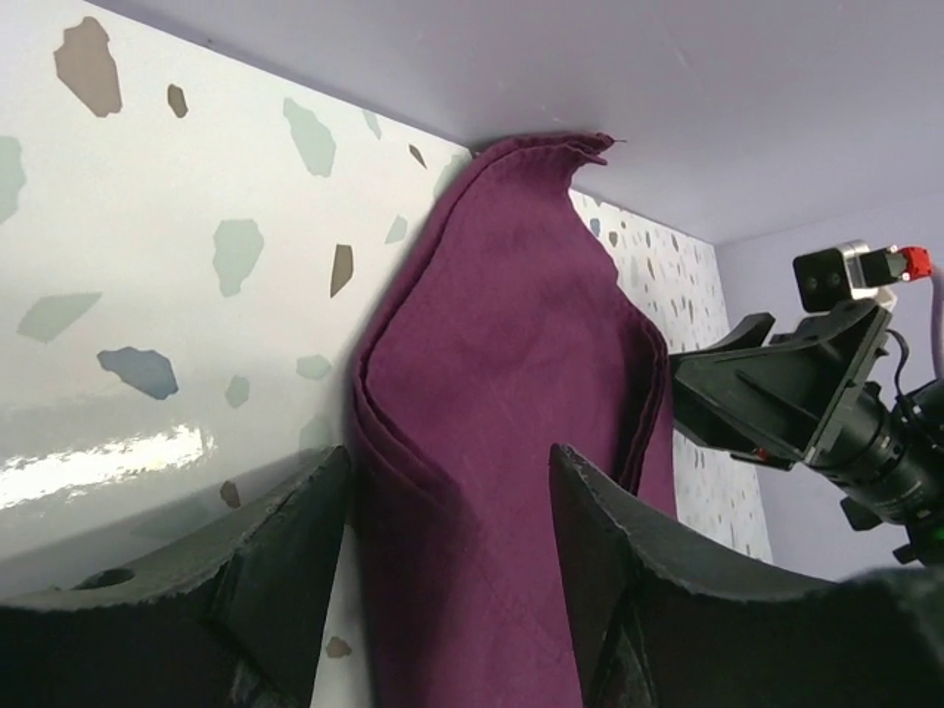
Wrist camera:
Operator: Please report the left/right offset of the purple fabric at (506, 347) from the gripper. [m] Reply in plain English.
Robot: For the fingers to line up with the purple fabric at (506, 347), the hand should shift 0.02 m right.
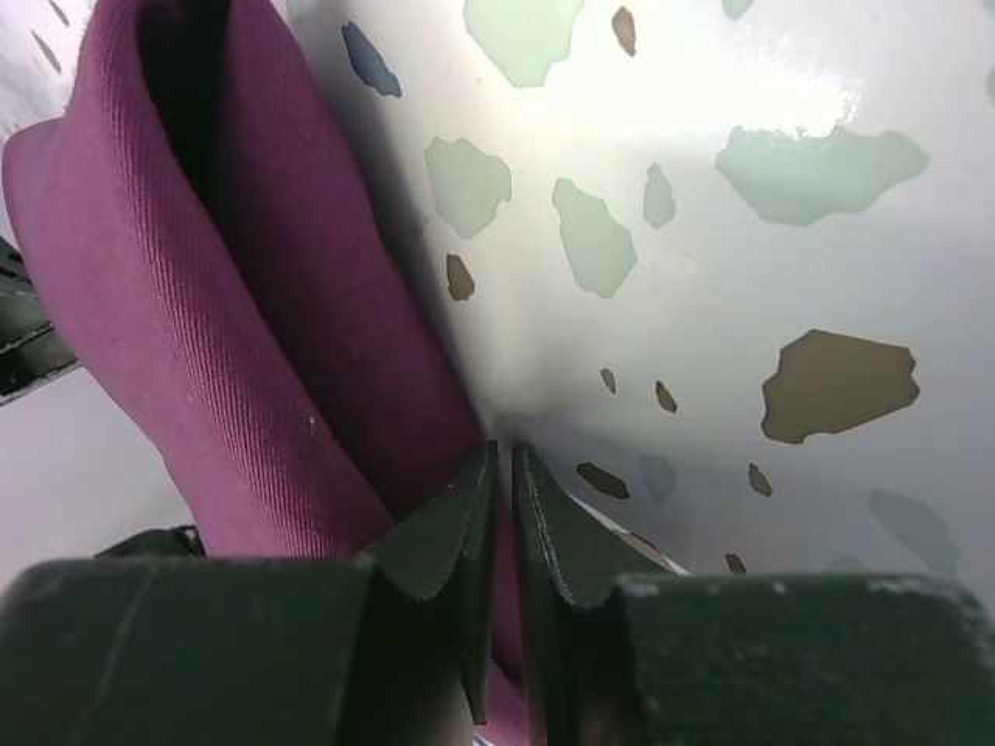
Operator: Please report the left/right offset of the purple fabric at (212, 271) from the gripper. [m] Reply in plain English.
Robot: For the fingers to line up with the purple fabric at (212, 271), the hand should shift 0.05 m left.
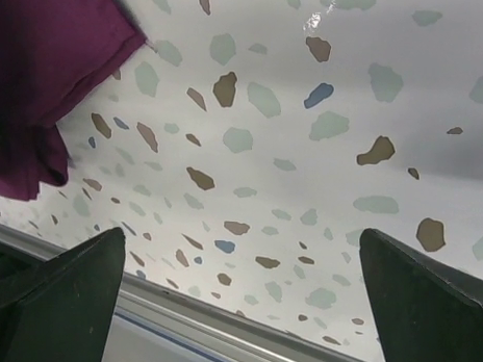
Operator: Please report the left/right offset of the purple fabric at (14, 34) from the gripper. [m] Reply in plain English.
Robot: For the fingers to line up with the purple fabric at (14, 34), the hand should shift 0.13 m left.
